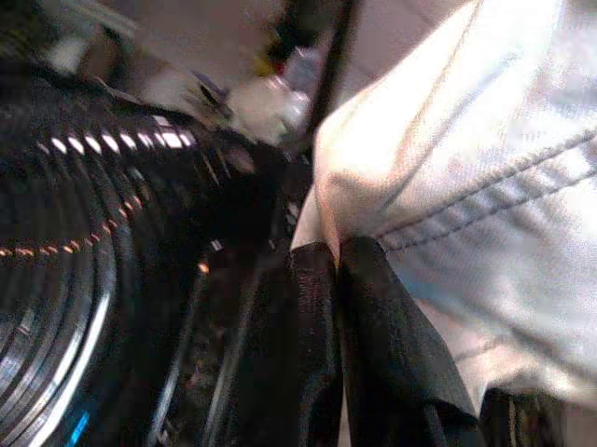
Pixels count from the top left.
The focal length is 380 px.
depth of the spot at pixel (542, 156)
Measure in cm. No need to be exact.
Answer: 7 cm
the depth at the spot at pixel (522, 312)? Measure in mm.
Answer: 95 mm
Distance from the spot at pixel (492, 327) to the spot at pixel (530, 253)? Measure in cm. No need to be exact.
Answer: 3 cm
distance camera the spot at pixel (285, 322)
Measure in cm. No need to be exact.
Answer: 7 cm
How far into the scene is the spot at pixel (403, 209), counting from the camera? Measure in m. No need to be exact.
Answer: 0.09 m
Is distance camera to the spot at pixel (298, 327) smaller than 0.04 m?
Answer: No
